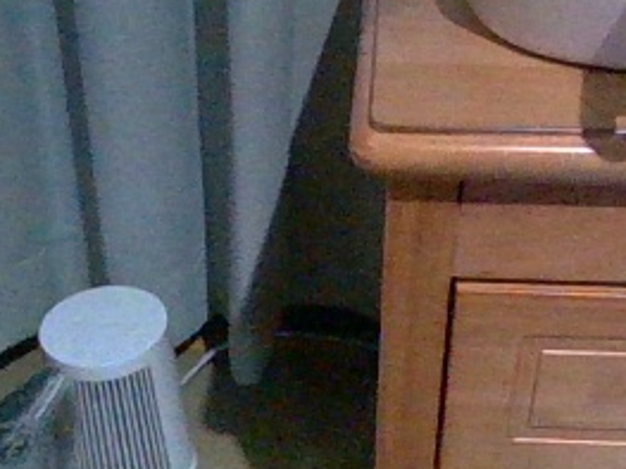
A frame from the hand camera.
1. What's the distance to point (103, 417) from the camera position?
The distance between the lens and point (103, 417) is 81.6 centimetres.
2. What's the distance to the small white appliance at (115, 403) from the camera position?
The distance between the lens and the small white appliance at (115, 403) is 80.7 centimetres.
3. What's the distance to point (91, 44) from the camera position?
The distance between the lens and point (91, 44) is 81.3 centimetres.
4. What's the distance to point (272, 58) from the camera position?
The distance between the lens and point (272, 58) is 78.6 centimetres.
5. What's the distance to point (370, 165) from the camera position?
The distance between the lens and point (370, 165) is 46.1 centimetres.
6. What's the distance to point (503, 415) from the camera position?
The distance between the lens and point (503, 415) is 56.5 centimetres.
